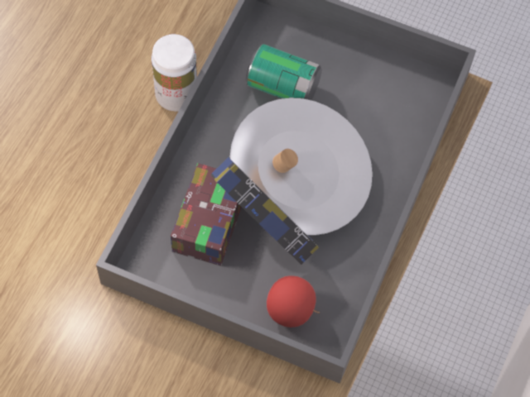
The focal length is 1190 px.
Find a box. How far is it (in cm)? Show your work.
Position in the image: (204, 219)
Endpoints: (182, 206), (235, 224)
Size in pixels = sqrt((235 - 182)**2 + (224 - 206)**2) = 56 px
True size ~ 8.8 cm
Depth = focal length * true size / size in pixels = 1190 * 8.8 / 56 = 187.0 cm
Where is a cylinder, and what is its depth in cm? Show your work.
Position in the image: (285, 160)
Endpoints: (275, 167), (295, 153)
Size in pixels = sqrt((295 - 275)**2 + (167 - 153)**2) = 24 px
True size ~ 3.9 cm
Depth = focal length * true size / size in pixels = 1190 * 3.9 / 24 = 193.4 cm
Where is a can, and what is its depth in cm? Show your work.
Position in the image: (282, 74)
Endpoints: (250, 63), (316, 87)
Size in pixels = sqrt((316 - 250)**2 + (87 - 63)**2) = 70 px
True size ~ 11.6 cm
Depth = focal length * true size / size in pixels = 1190 * 11.6 / 70 = 197.2 cm
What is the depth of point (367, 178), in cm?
190.8
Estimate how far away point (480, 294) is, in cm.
272.7
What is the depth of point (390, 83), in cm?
201.9
